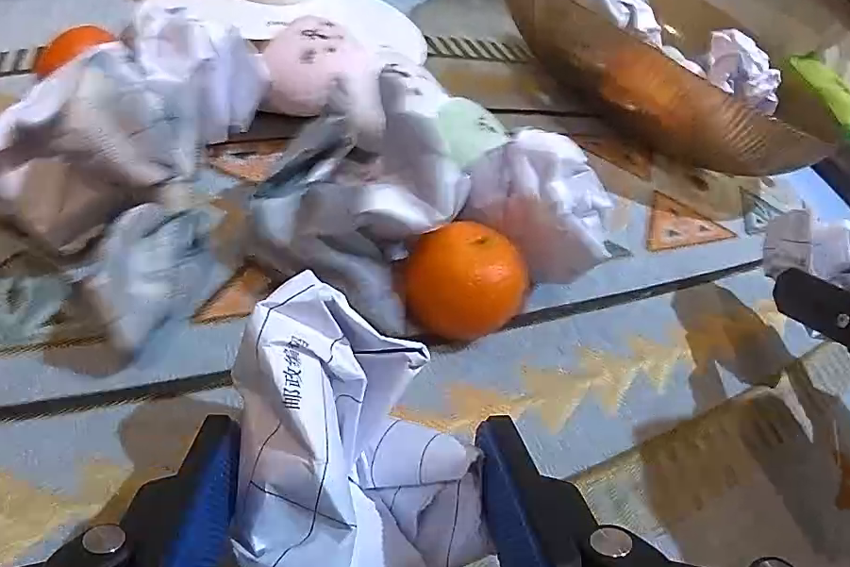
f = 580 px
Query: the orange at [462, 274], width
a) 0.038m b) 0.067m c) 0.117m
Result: a) 0.038m
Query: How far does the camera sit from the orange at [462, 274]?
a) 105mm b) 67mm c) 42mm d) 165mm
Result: d) 165mm
